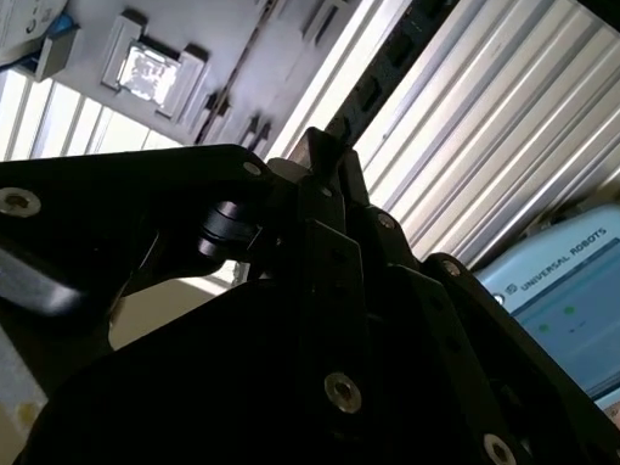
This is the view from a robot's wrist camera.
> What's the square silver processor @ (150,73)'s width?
Roughly 3.6 centimeters.
